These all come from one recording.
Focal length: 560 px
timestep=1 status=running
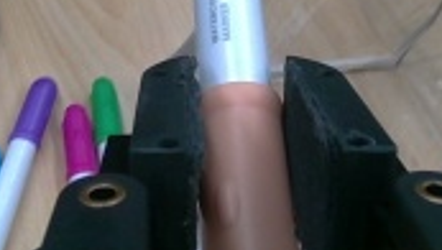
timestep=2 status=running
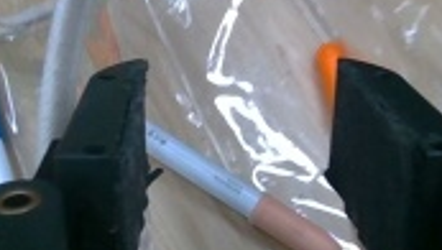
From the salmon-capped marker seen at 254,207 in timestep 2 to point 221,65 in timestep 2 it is 3 in.
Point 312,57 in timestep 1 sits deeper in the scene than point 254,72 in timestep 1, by 12 in.
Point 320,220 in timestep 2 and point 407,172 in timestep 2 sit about 9 in from each other.
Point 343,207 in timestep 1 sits 3 in from the camera.
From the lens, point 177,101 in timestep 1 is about 4 in away.
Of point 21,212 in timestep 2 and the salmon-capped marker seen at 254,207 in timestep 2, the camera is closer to point 21,212 in timestep 2.
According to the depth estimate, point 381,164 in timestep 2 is 3 in from the camera.
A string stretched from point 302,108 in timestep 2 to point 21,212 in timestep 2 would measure 10 in.
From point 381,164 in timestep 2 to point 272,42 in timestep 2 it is 10 in.
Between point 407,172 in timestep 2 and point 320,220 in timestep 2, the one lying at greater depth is point 320,220 in timestep 2.
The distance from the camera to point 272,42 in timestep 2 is 13 in.
